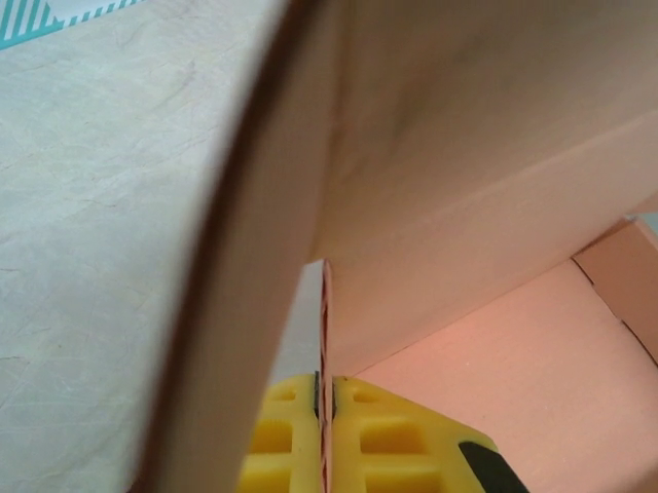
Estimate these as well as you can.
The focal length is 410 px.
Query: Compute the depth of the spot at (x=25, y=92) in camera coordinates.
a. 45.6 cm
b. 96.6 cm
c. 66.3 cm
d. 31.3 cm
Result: d. 31.3 cm
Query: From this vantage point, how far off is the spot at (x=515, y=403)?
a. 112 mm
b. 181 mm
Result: b. 181 mm
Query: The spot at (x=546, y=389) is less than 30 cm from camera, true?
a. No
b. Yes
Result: b. Yes
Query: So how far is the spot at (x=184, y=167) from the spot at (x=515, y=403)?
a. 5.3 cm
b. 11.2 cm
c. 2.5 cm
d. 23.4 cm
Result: d. 23.4 cm
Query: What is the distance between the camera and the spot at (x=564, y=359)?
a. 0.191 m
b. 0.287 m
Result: a. 0.191 m
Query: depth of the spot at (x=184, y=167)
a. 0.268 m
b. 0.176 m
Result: a. 0.268 m
